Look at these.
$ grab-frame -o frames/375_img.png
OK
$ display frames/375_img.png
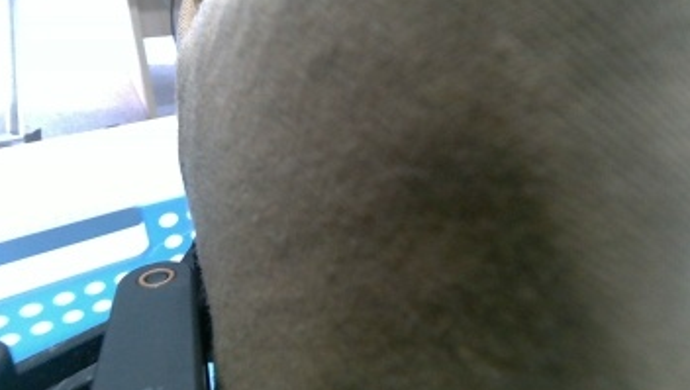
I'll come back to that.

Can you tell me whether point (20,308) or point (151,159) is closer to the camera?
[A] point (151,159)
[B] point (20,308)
[B] point (20,308)
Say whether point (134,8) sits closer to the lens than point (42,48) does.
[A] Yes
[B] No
[A] Yes
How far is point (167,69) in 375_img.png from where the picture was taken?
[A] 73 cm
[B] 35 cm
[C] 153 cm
[C] 153 cm
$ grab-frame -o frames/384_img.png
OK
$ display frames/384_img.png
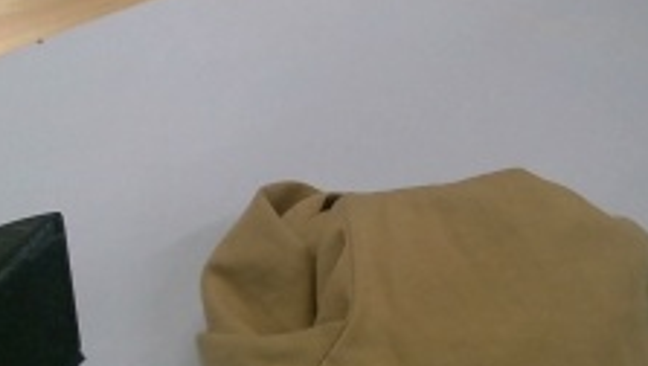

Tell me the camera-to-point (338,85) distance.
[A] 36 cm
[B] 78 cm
[A] 36 cm
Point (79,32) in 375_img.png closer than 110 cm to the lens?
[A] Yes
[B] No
[B] No
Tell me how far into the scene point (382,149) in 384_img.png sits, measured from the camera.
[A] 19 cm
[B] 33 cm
[B] 33 cm
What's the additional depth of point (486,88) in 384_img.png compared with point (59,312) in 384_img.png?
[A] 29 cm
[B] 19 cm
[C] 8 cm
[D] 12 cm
[A] 29 cm
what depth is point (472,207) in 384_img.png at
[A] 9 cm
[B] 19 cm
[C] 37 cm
[B] 19 cm
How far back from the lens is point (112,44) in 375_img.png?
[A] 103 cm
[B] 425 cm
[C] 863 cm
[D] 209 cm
[D] 209 cm
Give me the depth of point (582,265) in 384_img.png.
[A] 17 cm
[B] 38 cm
[A] 17 cm
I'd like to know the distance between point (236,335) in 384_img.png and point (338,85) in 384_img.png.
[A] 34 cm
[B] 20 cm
[B] 20 cm
